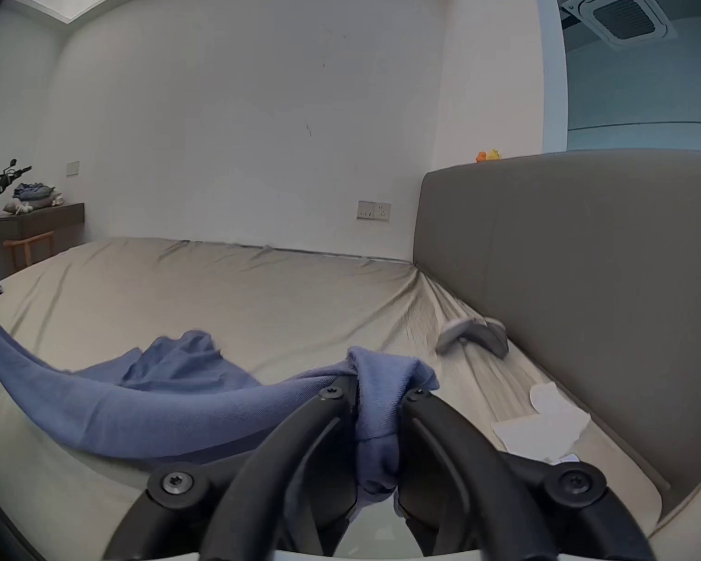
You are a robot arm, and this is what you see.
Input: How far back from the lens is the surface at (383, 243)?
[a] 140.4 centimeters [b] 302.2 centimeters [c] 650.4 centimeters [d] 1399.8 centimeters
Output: [a] 140.4 centimeters
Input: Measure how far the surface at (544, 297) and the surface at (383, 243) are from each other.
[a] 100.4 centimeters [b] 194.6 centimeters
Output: [a] 100.4 centimeters
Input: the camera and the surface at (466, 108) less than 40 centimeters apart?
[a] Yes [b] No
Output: [b] No
